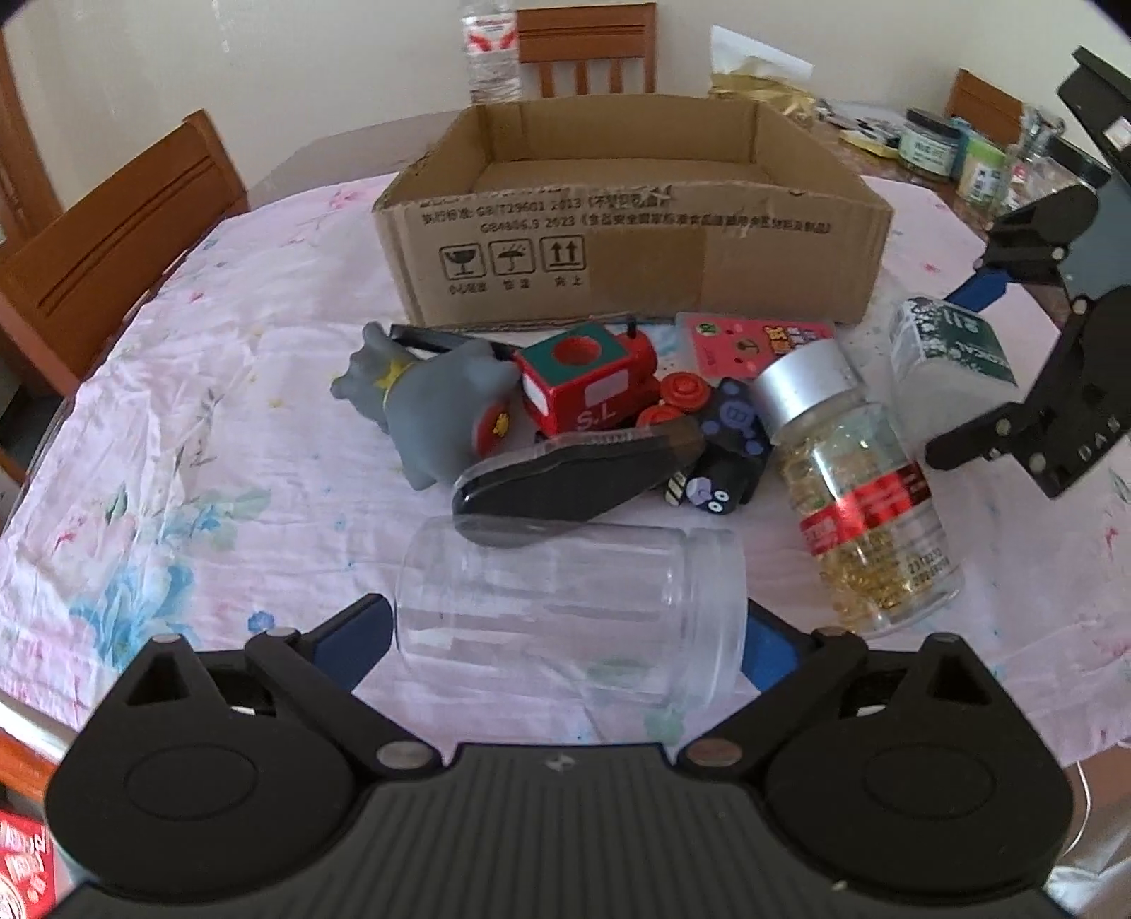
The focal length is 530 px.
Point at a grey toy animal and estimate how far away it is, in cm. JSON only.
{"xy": [442, 410], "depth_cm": 18.2}
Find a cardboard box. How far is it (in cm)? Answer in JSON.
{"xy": [579, 206], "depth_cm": 20.7}
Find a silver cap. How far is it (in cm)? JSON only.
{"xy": [811, 375], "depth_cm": 14.8}
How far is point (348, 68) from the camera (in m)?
0.979
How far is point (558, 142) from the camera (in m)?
0.385
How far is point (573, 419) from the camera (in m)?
0.183
